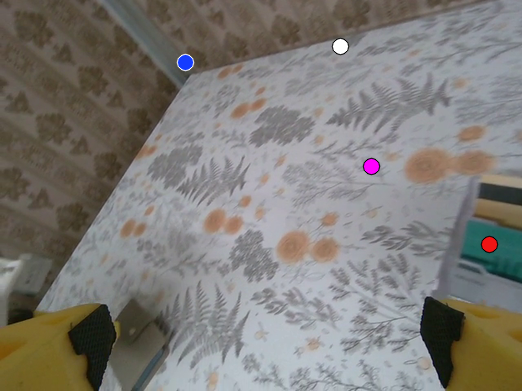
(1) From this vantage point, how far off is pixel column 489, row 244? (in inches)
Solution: 9.0 inches
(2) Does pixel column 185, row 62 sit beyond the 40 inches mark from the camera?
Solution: Nope
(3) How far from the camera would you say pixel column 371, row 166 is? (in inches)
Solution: 15.0 inches
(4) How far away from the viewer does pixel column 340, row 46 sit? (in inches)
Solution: 21.4 inches
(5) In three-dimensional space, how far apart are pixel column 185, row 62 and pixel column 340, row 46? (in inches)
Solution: 18.4 inches
